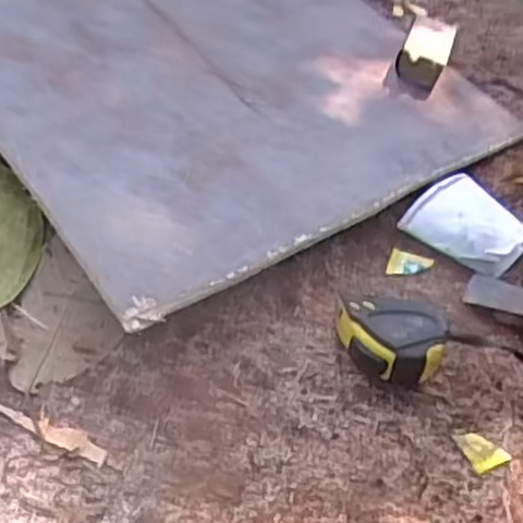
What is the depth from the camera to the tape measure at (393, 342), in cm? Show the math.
Opposite edges: (337, 335), (449, 335)
Actual size parallel to the image plane ~ 8.7 cm
Apparent size = 449 - 337 = 112 px
Focal length ~ 760 px
Depth = focal length * actual size / apparent size = 760 * 8.7 / 112 = 59.0 cm
